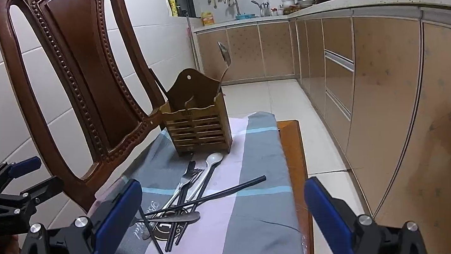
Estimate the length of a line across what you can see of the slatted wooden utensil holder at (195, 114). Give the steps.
True size ≈ 20.3 cm
Edges: (185, 69), (201, 151)
Size in pixels = √((201 − 185)² + (151 − 69)²) = 84 px
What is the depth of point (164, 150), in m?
0.528
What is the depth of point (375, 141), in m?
0.542
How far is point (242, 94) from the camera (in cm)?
210.4
